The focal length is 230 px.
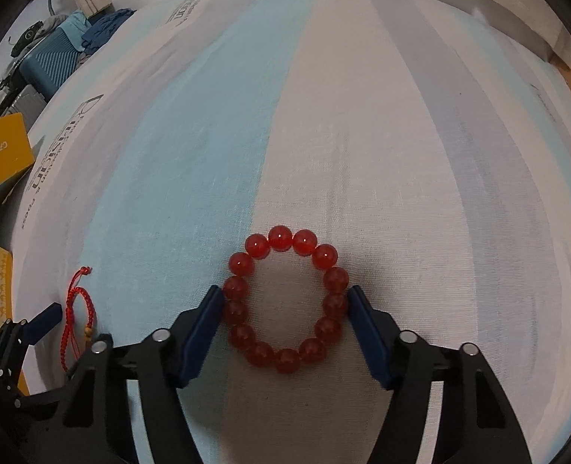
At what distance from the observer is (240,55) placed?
0.748ft

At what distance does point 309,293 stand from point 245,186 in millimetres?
79

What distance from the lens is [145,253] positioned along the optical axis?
0.133 metres

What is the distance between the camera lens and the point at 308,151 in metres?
0.156

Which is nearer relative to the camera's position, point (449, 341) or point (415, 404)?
point (415, 404)

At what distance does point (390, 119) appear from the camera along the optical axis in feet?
0.546

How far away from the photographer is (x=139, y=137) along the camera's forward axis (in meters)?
0.180

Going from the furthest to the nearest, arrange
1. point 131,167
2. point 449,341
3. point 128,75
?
1. point 128,75
2. point 131,167
3. point 449,341

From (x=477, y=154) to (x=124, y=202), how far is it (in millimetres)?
311

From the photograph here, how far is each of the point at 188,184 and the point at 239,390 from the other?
0.444 ft

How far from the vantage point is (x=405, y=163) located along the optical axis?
0.148 metres

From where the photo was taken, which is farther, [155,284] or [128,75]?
[128,75]

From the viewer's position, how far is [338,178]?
14.5cm

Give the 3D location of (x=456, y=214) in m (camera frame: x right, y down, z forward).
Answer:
(0.120, -0.013, 0.129)

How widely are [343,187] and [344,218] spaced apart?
0.022 meters

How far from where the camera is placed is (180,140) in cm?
17.0

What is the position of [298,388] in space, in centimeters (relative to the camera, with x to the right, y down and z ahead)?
(0.6, 8.0, 9.9)

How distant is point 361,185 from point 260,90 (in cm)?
13.7

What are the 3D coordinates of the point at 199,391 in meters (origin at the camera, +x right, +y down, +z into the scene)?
(-0.048, 0.089, 0.099)

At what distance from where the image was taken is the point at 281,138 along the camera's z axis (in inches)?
6.37

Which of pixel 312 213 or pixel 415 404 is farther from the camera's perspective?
pixel 312 213

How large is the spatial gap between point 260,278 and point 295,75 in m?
0.201

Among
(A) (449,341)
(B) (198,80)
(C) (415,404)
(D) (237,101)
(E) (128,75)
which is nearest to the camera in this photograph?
(C) (415,404)
